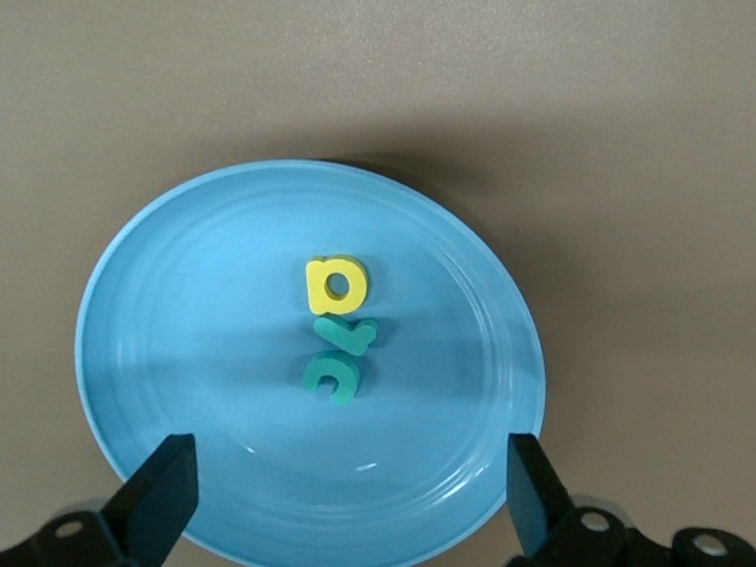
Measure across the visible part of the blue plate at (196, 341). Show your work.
Real size ≈ 19.3 cm
Edges: (76, 363), (541, 363)
Size in pixels = 541 - 76 = 465 px
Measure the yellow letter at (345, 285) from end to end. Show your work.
Real size ≈ 2.5 cm
Edges: (307, 285), (367, 285)
Size in pixels = 367 - 307 = 60 px
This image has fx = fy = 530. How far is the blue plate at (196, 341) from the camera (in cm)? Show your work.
Distance = focal length · real size / size in pixels = 530 · 19.3 / 465 = 22.0 cm
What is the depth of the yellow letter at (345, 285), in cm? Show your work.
Distance = focal length · real size / size in pixels = 530 · 2.5 / 60 = 22.1 cm
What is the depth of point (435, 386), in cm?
23.5
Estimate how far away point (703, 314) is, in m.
0.226
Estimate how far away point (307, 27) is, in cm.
20.3
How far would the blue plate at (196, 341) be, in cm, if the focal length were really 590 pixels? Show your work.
Distance = focal length · real size / size in pixels = 590 · 19.3 / 465 = 24.5 cm
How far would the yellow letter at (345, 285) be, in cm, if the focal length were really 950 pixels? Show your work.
Distance = focal length · real size / size in pixels = 950 · 2.5 / 60 = 39.6 cm
